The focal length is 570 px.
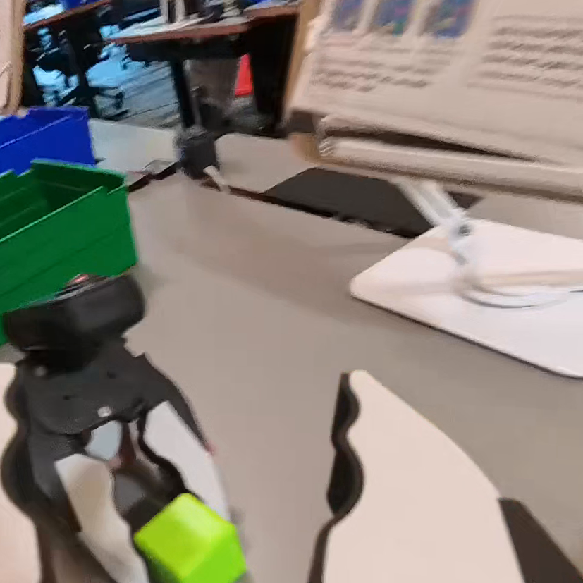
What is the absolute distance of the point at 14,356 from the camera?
1.750 feet

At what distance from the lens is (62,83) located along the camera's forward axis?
16.743 feet

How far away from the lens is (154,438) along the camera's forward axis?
12.41 inches

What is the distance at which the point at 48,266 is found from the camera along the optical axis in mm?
570

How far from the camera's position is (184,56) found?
2915mm

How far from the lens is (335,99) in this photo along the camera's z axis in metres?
0.461

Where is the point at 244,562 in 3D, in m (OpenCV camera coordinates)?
(-0.026, 0.152, 0.298)

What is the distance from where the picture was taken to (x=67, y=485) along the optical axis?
0.278m

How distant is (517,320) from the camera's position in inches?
18.91

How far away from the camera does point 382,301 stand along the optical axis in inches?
20.68

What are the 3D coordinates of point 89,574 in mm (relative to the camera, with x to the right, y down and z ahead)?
(-122, 172, 305)
